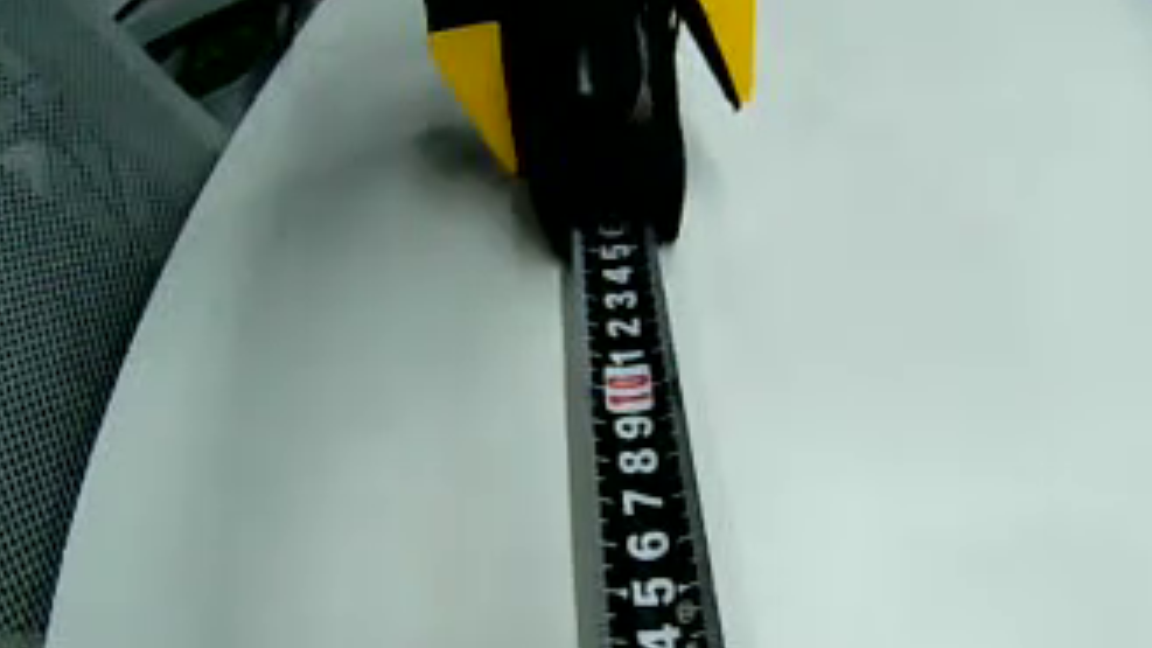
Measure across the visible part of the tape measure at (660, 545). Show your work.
Physical size ~ 2.3 cm
Edge pixels: (587, 558), (701, 538)
Apparent size = sqrt((701 - 587)**2 + (558 - 538)**2) = 116 px
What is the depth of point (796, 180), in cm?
22.9
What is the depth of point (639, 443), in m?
0.162
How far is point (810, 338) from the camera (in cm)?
19.0
